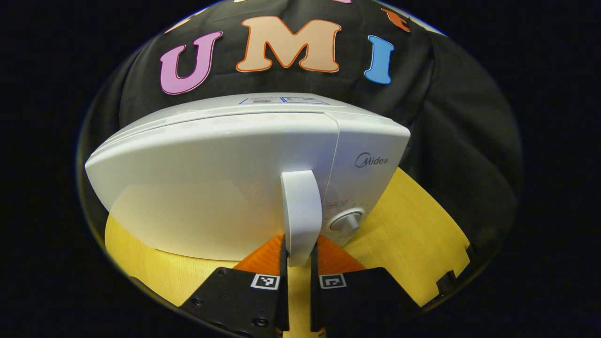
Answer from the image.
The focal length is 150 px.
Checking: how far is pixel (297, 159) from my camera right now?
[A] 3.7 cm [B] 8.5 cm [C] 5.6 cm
B

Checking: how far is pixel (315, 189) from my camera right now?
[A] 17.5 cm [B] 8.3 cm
B

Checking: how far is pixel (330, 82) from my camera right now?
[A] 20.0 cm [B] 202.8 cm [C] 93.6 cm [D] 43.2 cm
D

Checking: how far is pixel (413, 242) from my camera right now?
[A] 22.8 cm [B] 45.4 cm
A

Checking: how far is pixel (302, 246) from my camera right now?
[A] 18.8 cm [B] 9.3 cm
B

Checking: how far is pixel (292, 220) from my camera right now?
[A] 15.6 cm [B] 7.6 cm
B

